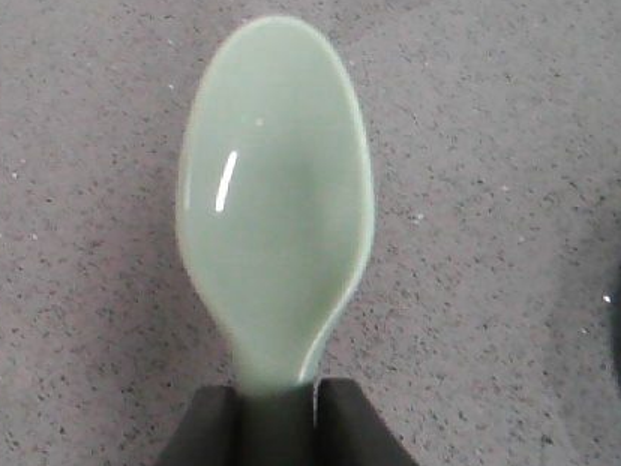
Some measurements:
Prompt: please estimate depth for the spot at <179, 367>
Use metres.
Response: 0.385 metres

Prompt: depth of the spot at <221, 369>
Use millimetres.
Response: 385 millimetres

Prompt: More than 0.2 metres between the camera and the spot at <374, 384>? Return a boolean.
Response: True

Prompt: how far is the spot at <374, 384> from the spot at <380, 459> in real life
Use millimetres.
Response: 298 millimetres

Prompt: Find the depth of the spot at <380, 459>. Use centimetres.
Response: 9.1 centimetres

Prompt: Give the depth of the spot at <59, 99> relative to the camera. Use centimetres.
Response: 46.7 centimetres

